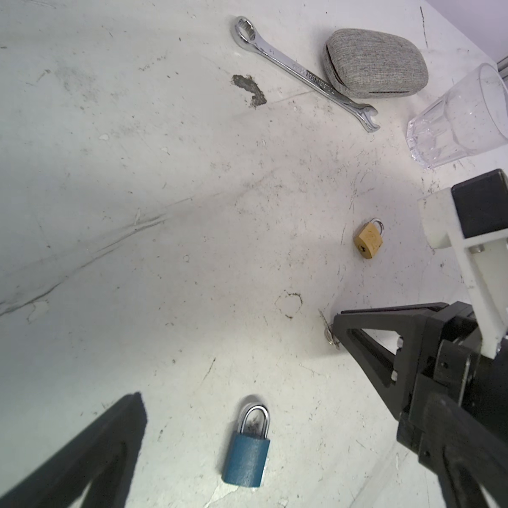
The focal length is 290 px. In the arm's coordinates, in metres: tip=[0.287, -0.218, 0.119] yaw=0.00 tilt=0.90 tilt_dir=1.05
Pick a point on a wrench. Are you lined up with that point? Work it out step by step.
Wrench: pixel (249, 39)
Spot straight below the gripper: (197, 380)
Error right in the picture ≈ 0.018 m
Error up in the picture ≈ 0.249 m
Picture right, in the arm's axes = (cos(yaw), sin(yaw)) = (cos(0.00), sin(0.00)) = (1.000, 0.000)
Picture up, in the arm's axes = (-sin(yaw), cos(yaw)) = (0.000, 1.000)
Move = error right * picture right + error up * picture up = 0.018 * (1.000, 0.000) + 0.249 * (0.000, 1.000) = (0.018, 0.249) m
Target = tip + move = (0.287, -0.218) + (0.018, 0.249) = (0.305, 0.031) m
Distance to move = sqrt(0.018^2 + 0.249^2) = 0.250 m
Lined up (within 0.02 m)? 0.250 >= 0.02, so no
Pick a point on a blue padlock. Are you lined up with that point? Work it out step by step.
Blue padlock: pixel (246, 459)
Spot straight below the gripper: (197, 380)
Error right in the picture ≈ 0.031 m
Error up in the picture ≈ -0.043 m
Picture right, in the arm's axes = (cos(yaw), sin(yaw)) = (cos(0.00), sin(0.00)) = (1.000, 0.000)
Picture up, in the arm's axes = (-sin(yaw), cos(yaw)) = (0.000, 1.000)
Move = error right * picture right + error up * picture up = 0.031 * (1.000, 0.000) + (-0.043) * (0.000, 1.000) = (0.031, -0.043) m
Target = tip + move = (0.287, -0.218) + (0.031, -0.043) = (0.318, -0.261) m
Distance to move = sqrt(0.031^2 + (-0.043)^2) = 0.053 m
Lined up (within 0.02 m)? 0.053 >= 0.02, so no
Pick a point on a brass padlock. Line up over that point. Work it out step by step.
Brass padlock: pixel (370, 237)
Spot straight below the gripper: (197, 380)
Error right in the picture ≈ 0.149 m
Error up in the picture ≈ 0.108 m
Picture right, in the arm's axes = (cos(yaw), sin(yaw)) = (cos(0.00), sin(0.00)) = (1.000, 0.000)
Picture up, in the arm's axes = (-sin(yaw), cos(yaw)) = (0.000, 1.000)
Move = error right * picture right + error up * picture up = 0.149 * (1.000, 0.000) + 0.108 * (0.000, 1.000) = (0.149, 0.108) m
Target = tip + move = (0.287, -0.218) + (0.149, 0.108) = (0.436, -0.110) m
Distance to move = sqrt(0.149^2 + 0.108^2) = 0.184 m
Lined up before the move (within 0.02 m)? 0.184 >= 0.02, so no
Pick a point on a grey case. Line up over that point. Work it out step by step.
Grey case: pixel (373, 62)
Spot straight below the gripper: (197, 380)
Error right in the picture ≈ 0.138 m
Error up in the picture ≈ 0.268 m
Picture right, in the arm's axes = (cos(yaw), sin(yaw)) = (cos(0.00), sin(0.00)) = (1.000, 0.000)
Picture up, in the arm's axes = (-sin(yaw), cos(yaw)) = (0.000, 1.000)
Move = error right * picture right + error up * picture up = 0.138 * (1.000, 0.000) + 0.268 * (0.000, 1.000) = (0.138, 0.268) m
Target = tip + move = (0.287, -0.218) + (0.138, 0.268) = (0.425, 0.050) m
Distance to move = sqrt(0.138^2 + 0.268^2) = 0.301 m
Lined up before the move (within 0.02 m)? 0.301 >= 0.02, so no
